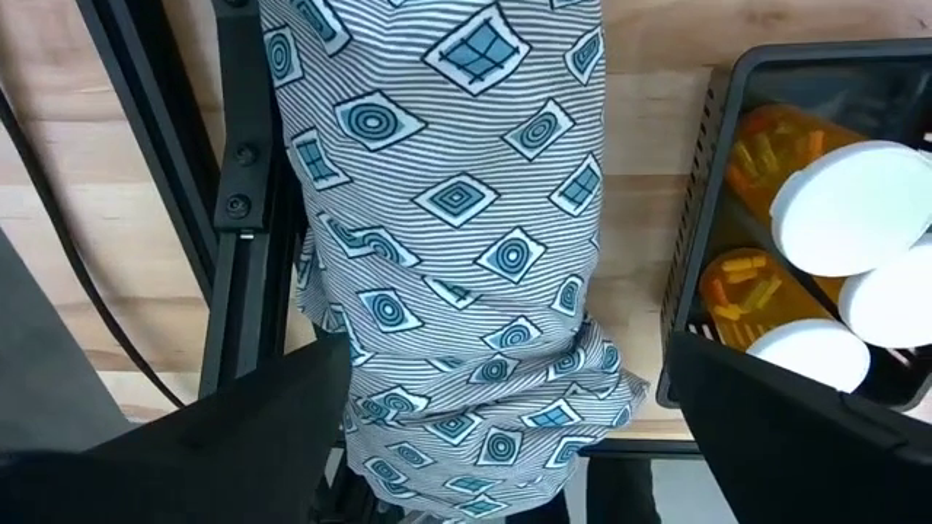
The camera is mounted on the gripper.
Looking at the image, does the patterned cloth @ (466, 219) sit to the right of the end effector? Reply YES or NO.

NO

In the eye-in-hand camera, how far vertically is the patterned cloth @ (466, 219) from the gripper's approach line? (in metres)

Up by 0.023m

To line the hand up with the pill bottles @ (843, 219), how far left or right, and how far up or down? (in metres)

Right by 0.103m; up by 0.021m

